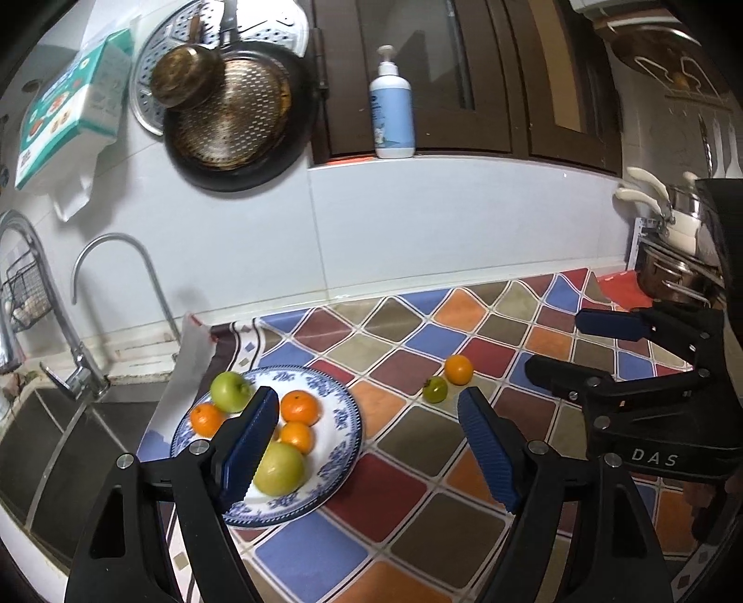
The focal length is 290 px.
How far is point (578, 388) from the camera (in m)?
0.098
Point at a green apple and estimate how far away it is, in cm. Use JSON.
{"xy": [230, 392], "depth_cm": 28.3}
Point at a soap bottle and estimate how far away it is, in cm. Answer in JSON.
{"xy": [393, 107], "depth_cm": 32.4}
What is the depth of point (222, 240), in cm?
37.8
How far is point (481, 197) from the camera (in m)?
0.400
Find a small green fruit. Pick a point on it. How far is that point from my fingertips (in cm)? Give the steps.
Where the fingertips would meet: pixel (367, 389), depth ≈ 13.1 cm
Small green fruit: pixel (435, 388), depth ≈ 28.6 cm
Ahead = object depth - fingertip depth = 28.6 - 13.1 = 15.5 cm
Right of the fingertips ≈ 7.1 cm
Down from the fingertips ≈ 4.2 cm
Total distance = √(ahead² + right² + down²) = √(15.5² + 7.1² + 4.2²) = 17.6 cm
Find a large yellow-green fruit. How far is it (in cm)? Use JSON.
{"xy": [281, 466], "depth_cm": 19.8}
